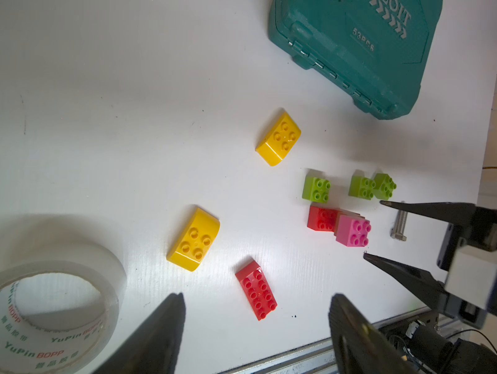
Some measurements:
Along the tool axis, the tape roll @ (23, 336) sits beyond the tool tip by 4.2 centimetres.
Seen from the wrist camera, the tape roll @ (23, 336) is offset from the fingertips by 20.0 centimetres left.
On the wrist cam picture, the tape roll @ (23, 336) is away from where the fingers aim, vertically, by 9.9 centimetres down.
